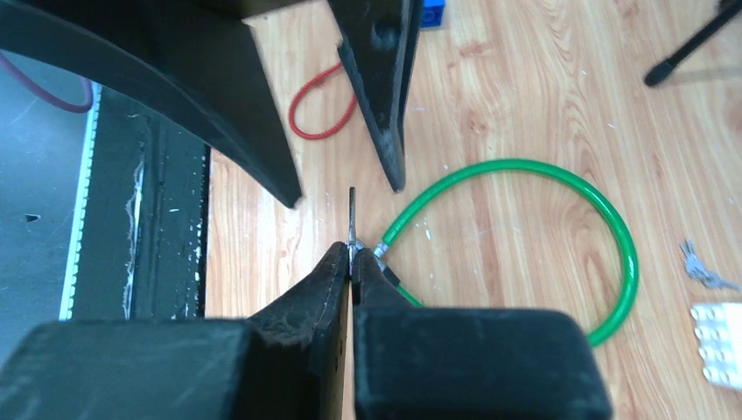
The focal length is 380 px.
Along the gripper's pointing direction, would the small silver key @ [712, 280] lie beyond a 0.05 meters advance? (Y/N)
Y
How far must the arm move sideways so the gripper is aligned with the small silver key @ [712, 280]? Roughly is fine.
0.31 meters right
